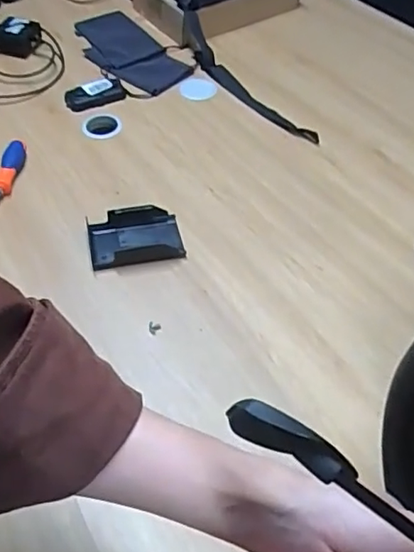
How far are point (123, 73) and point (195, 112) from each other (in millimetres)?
199

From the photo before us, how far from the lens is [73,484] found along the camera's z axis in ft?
1.125

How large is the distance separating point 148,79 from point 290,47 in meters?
0.354

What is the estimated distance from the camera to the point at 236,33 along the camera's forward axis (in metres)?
1.191

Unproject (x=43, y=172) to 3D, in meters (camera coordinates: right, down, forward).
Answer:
(-0.267, -0.170, 0.884)

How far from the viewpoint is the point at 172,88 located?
40.79 inches

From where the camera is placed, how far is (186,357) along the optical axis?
26.29 inches

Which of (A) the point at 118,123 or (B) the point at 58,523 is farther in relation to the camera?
(A) the point at 118,123

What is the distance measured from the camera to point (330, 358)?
689mm

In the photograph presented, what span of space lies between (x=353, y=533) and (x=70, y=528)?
313 millimetres

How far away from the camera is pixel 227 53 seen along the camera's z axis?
3.848 feet

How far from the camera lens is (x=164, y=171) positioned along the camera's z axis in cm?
90.3

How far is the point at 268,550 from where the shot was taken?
35.6cm

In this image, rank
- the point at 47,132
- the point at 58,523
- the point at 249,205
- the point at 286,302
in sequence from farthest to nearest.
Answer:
the point at 47,132
the point at 249,205
the point at 286,302
the point at 58,523

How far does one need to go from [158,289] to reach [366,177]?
409 mm

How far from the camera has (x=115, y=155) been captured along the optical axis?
3.038 ft

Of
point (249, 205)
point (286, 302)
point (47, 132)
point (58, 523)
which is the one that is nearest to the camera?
point (58, 523)

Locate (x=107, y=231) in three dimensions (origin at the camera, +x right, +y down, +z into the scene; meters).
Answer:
(-0.142, -0.064, 0.789)

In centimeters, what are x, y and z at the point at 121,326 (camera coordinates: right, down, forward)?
(-10.8, 6.2, 70.2)

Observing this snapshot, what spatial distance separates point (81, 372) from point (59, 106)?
2.540 feet

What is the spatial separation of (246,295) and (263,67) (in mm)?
673

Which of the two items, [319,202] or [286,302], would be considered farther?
[319,202]

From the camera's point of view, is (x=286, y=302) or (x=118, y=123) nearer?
(x=286, y=302)
